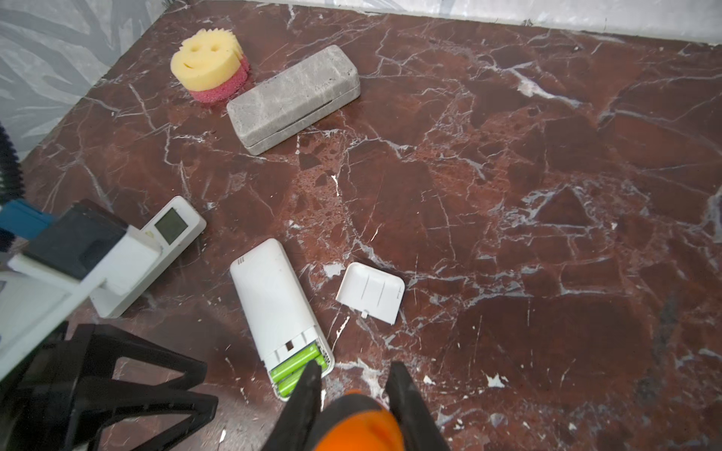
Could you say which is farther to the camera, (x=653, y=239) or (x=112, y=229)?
(x=653, y=239)

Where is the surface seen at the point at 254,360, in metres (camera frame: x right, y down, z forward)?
(-0.089, 0.115, 0.233)

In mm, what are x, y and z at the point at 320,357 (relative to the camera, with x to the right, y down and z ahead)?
(-26, 102, 213)

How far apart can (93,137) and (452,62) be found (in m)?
0.541

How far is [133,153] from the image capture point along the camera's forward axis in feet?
1.196

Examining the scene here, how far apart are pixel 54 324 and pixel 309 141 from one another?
10.19 inches

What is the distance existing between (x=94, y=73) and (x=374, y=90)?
58.0 cm

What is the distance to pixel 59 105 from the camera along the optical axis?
18.77 inches

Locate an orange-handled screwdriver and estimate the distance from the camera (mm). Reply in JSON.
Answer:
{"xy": [359, 424], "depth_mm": 65}

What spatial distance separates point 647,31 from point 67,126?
2.719 ft

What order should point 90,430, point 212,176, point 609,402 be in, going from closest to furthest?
point 90,430
point 609,402
point 212,176

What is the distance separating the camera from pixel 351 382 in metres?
0.213

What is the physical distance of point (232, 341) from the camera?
24.3cm

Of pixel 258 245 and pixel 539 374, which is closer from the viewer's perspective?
pixel 539 374

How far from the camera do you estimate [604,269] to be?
21.1 cm

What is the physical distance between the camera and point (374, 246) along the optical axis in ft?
0.831

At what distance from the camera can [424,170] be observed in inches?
10.81

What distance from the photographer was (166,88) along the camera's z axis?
1.349ft
